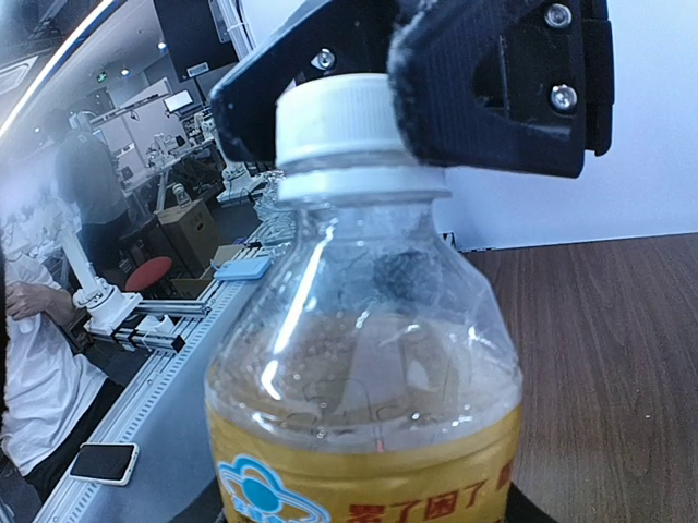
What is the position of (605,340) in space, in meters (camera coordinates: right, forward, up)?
(0.339, 0.411, -0.109)

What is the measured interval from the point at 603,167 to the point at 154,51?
178.49 inches

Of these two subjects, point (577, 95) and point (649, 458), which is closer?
point (577, 95)

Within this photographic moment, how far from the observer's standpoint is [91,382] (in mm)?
750

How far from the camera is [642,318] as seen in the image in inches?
16.14

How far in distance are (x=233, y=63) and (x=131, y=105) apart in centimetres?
321.9

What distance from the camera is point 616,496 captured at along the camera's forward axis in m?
0.25

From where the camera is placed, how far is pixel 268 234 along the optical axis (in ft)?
3.04

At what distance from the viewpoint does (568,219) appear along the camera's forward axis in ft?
2.02

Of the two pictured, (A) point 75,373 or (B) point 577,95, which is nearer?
(B) point 577,95

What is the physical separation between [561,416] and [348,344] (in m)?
0.42

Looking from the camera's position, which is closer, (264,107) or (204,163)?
(264,107)

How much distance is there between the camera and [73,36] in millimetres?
2696

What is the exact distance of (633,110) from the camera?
0.47m

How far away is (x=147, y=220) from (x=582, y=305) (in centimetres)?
268.1

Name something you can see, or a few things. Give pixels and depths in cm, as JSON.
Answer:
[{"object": "bottle", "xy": [360, 371], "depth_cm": 5.0}, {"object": "cap", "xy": [338, 120], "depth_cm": 5.5}]

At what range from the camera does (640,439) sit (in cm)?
28.6

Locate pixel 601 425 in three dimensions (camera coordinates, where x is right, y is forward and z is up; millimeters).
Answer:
(278, 323, -187)
